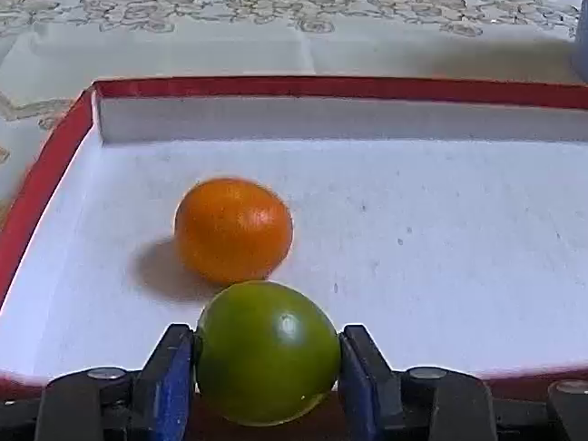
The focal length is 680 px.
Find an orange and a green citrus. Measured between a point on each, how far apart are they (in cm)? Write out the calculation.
Orange: pixel (232, 229), depth: about 24.6 cm
Green citrus: pixel (267, 352), depth: about 13.3 cm
Gap across the image: about 2.0 cm
Depth gap = 24.6 - 13.3 = 11.3 cm
Straight-line distance = sqrt(gap across the image^2 + depth gap^2) = sqrt(2.0^2 + 11.3^2) = 11.5 cm
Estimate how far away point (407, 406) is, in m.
0.10
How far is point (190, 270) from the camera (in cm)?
26.6
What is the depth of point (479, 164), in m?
0.33
